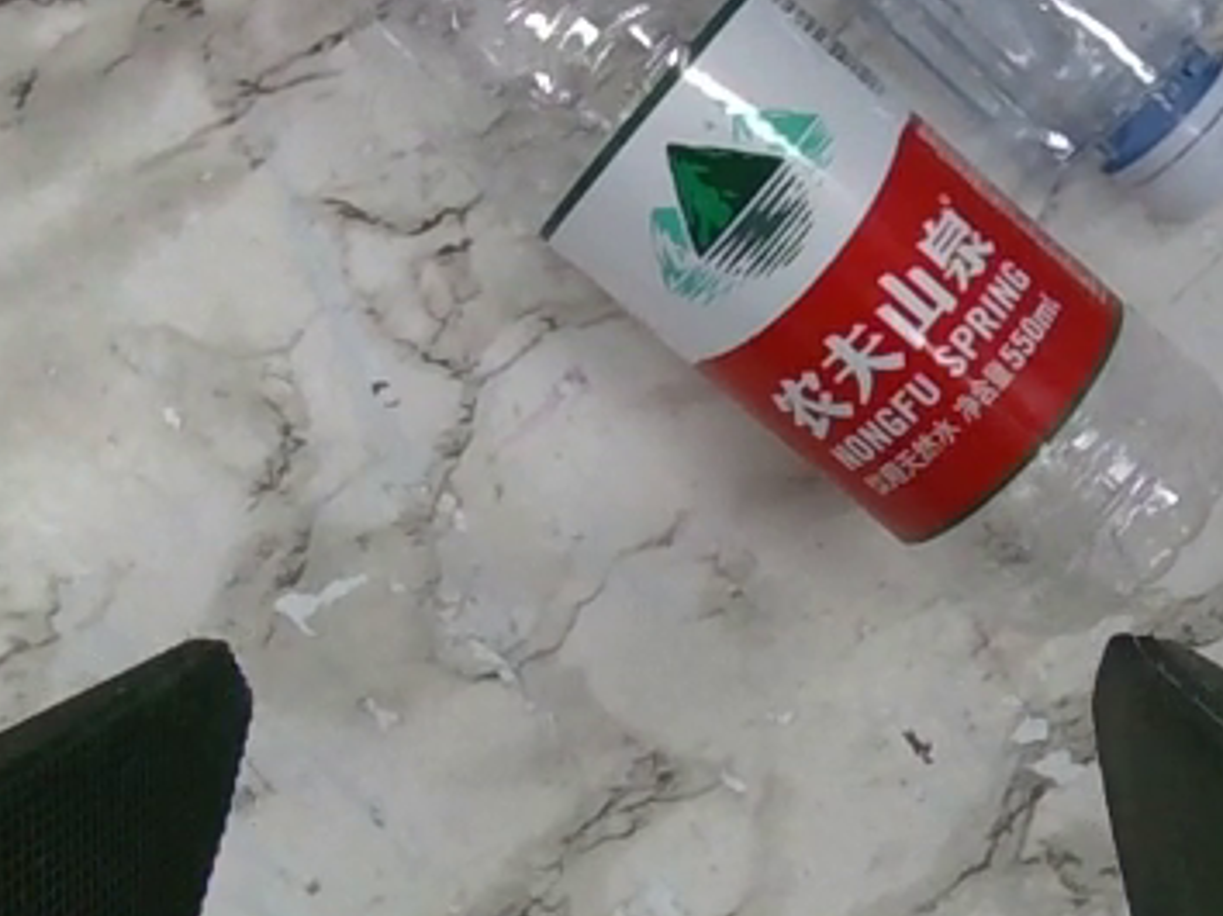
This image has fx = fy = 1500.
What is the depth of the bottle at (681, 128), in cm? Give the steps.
Real span ≈ 5.9 cm
Opposite edges: (563, 251), (799, 8)
Span in the image = √((799 - 563)² + (251 - 8)²) = 339 px
Depth = focal length × real span / span in the image = 1500 × 5.9 / 339 = 26.1 cm
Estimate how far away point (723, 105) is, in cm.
24.9
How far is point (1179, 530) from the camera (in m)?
0.273
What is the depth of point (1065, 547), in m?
0.277
